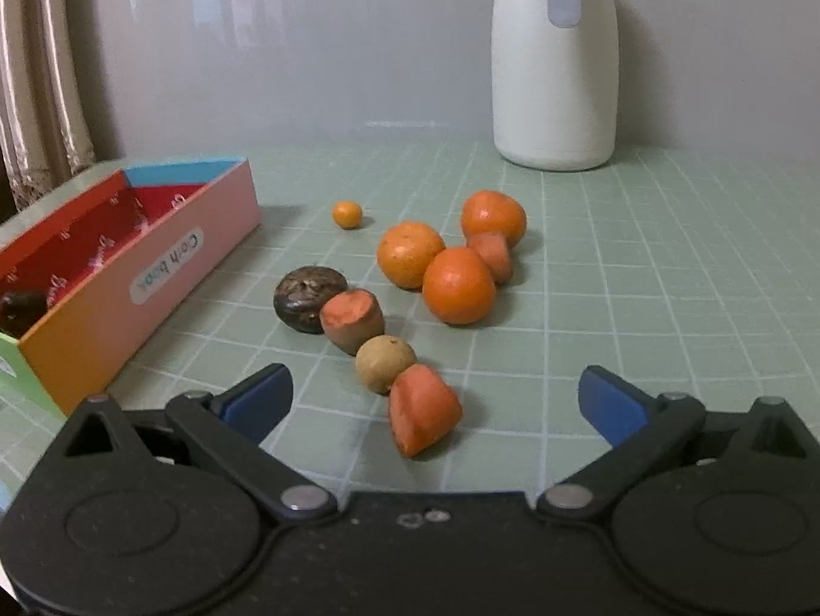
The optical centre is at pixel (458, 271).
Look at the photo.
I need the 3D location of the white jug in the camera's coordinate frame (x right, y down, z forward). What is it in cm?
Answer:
(8.7, -19.9, 30.1)
